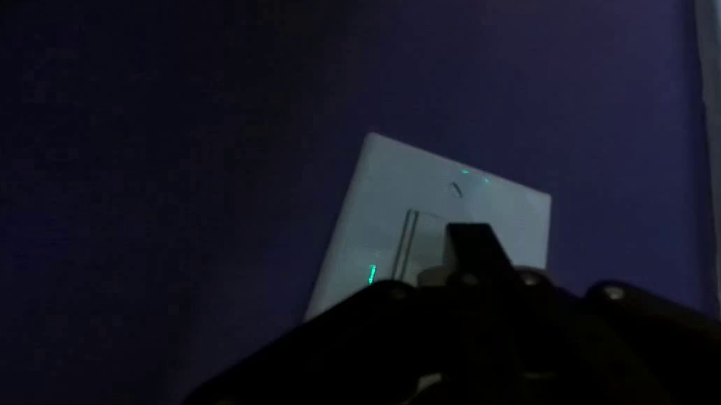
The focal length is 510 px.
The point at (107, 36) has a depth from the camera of 0.193 m.
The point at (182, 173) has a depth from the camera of 0.178 m.
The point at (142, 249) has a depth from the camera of 0.165 m.
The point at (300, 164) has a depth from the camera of 0.189 m.
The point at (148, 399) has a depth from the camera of 0.149 m.
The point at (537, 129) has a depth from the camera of 0.221 m.
